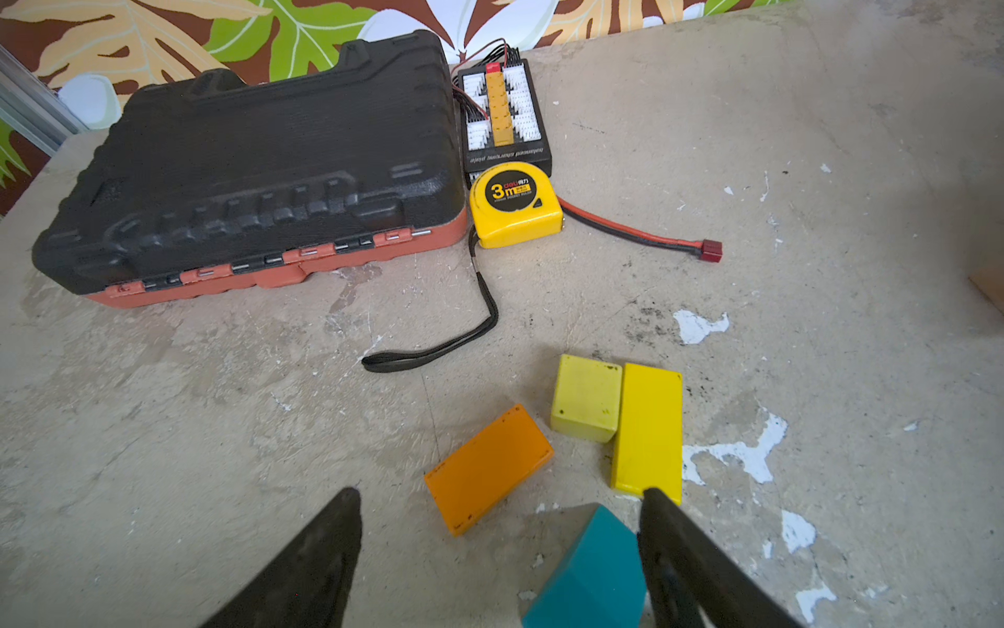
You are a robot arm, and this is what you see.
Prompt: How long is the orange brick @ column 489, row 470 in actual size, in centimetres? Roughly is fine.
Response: 6

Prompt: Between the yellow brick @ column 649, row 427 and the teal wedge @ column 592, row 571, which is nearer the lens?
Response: teal wedge

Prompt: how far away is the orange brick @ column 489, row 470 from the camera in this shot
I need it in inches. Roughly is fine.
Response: 7

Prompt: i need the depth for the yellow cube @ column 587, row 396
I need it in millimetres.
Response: 163

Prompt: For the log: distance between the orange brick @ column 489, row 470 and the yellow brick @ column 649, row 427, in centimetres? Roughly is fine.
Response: 8

